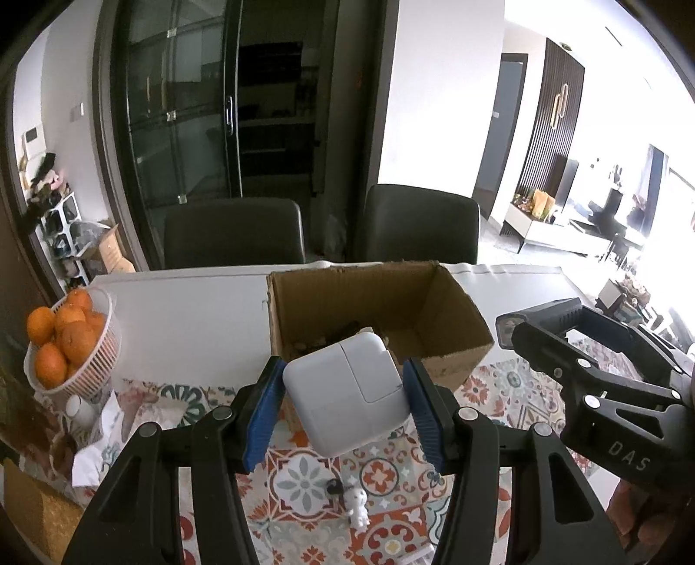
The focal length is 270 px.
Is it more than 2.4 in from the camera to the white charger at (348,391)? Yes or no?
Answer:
yes
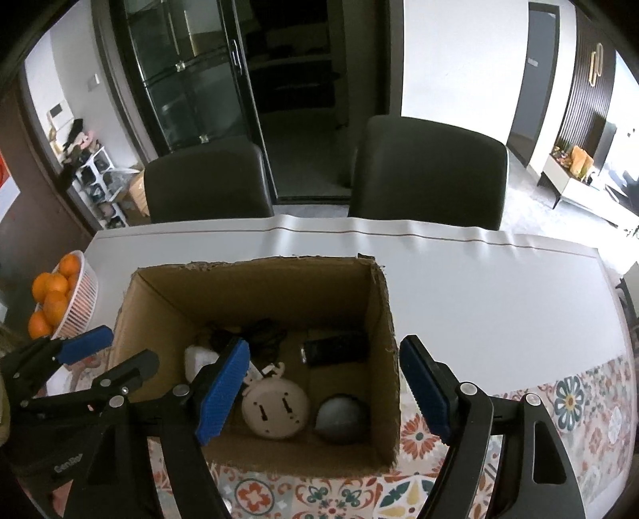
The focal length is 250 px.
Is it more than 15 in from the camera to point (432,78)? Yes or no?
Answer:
yes
